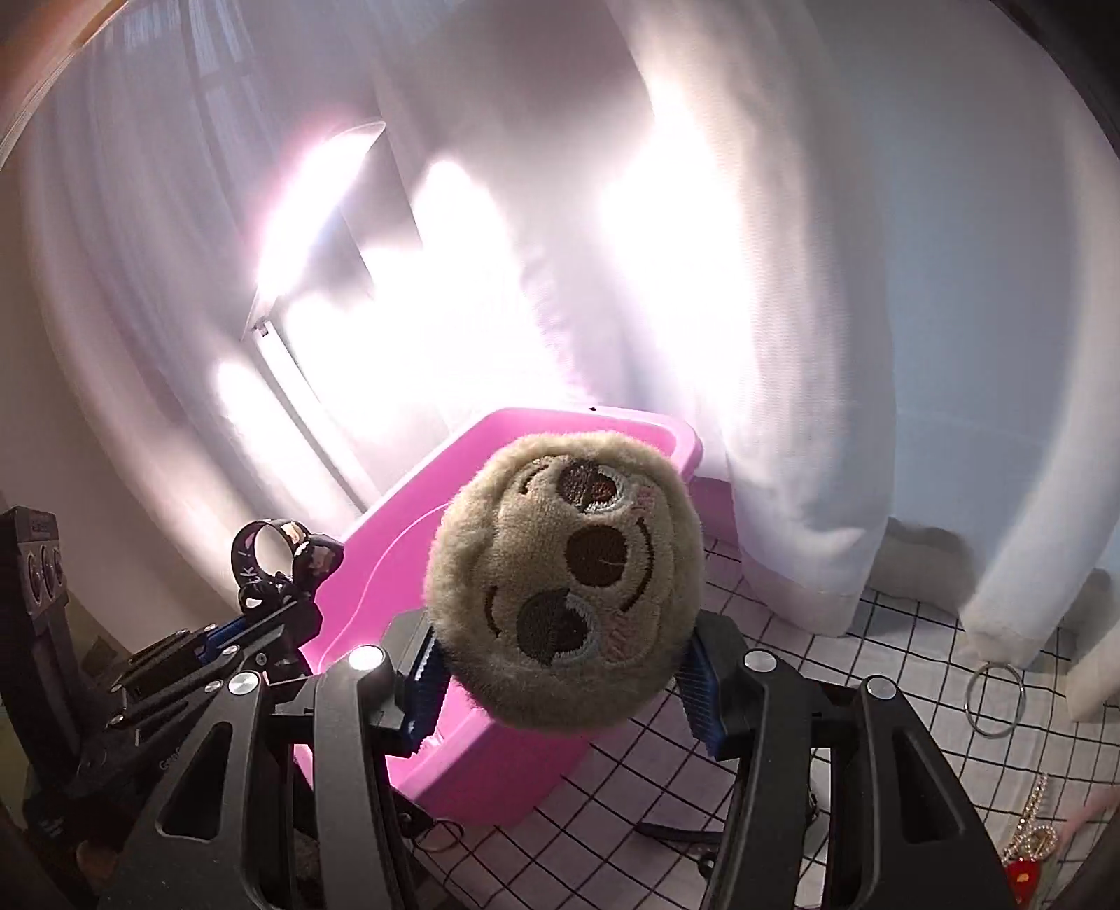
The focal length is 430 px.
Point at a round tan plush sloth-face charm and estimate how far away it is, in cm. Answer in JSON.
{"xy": [567, 588], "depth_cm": 8.6}
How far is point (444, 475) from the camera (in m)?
0.426
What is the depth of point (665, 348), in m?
0.349
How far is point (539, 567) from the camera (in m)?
0.087
